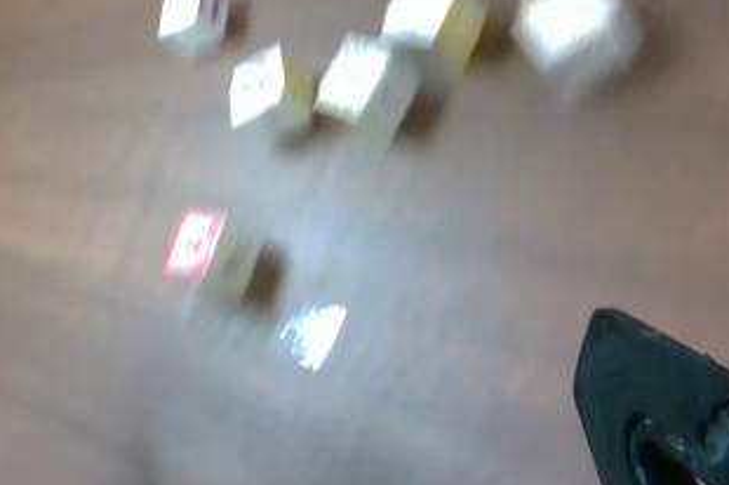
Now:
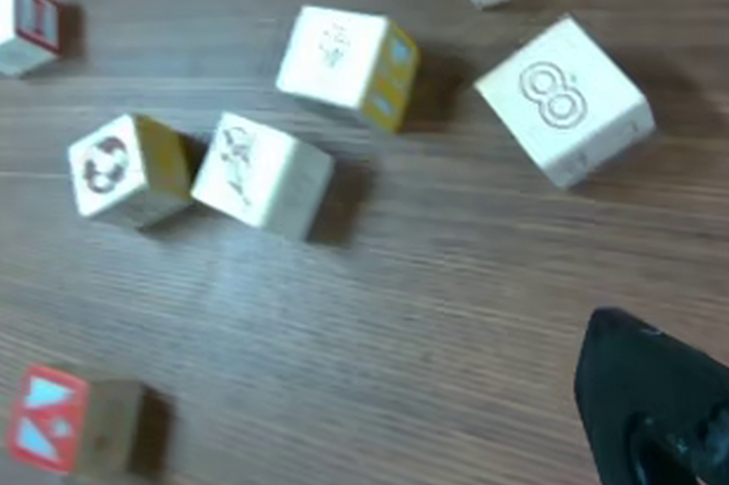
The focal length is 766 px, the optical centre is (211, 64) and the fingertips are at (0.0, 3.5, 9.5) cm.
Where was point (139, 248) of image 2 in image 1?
[273, 156]
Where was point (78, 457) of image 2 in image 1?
[212, 270]
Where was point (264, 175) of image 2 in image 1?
[366, 79]
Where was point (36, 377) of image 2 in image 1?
[190, 212]
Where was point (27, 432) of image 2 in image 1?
[176, 254]
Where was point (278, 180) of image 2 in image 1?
[376, 82]
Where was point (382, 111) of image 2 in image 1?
[453, 50]
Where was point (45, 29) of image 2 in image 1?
[220, 13]
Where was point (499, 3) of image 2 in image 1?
out of view
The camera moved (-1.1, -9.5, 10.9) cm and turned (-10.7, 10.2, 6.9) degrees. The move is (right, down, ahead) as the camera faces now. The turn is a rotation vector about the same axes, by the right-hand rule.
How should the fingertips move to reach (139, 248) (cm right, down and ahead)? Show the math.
In image 1: (273, 156)
Lens distortion: small
With the camera's turn undone = (273, 156) rotated by (10.7, -10.2, -6.9) degrees = (138, 13)
Parallax in y = 13 − 248 = -235 px
Pixels from centre = 13 − 64 = -51 px
Depth = (focal length × move down − pixels from centre × move ahead) ÷ parallax = (766 × (-9.5) − (-51) × 10.9) ÷ (-235) = (-7277 − (-555.9)) ÷ (-235) = -6721.1 ÷ (-235) = 28.6 cm
Right of the camera = (x − centre x) × depth ÷ focal length = (139 − 211) × 28.6 ÷ 766 = -2.7 cm
Down from the camera = (y − centre y) × depth ÷ focal length = (248 − 64) × 28.6 ÷ 766 = 6.9 cm
From the fingertips = (right, down, depth) − fingertips = (-2.7, 6.9, 28.6) − (0.0, 3.5, 9.5) = (-2.7, 3.4, 19.1) cm
Would closing now pinch that exact spot? no
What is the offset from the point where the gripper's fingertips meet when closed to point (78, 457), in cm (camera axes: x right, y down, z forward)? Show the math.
In image 1: (212, 270)
Lens distortion: small
With the camera's turn undone = (212, 270) rotated by (10.7, -10.2, -6.9) degrees = (92, 131)
Parallax in y = 131 − 457 = -326 px
Pixels from centre = 131 − 64 = 67 px
Depth = (focal length × move down − pixels from centre × move ahead) ÷ parallax = (766 × (-9.5) − 67 × 10.9) ÷ (-326) = (-7277 − 730.3) ÷ (-326) = -8007.3 ÷ (-326) = 24.6 cm
Right of the camera = (x − centre x) × depth ÷ focal length = (78 − 211) × 24.6 ÷ 766 = -4.3 cm
Down from the camera = (y − centre y) × depth ÷ focal length = (457 − 64) × 24.6 ÷ 766 = 12.6 cm
From the fingertips = (right, down, depth) − fingertips = (-4.3, 12.6, 24.6) − (0.0, 3.5, 9.5) = (-4.3, 9.1, 15.1) cm
Would closing now pinch that exact spot? no
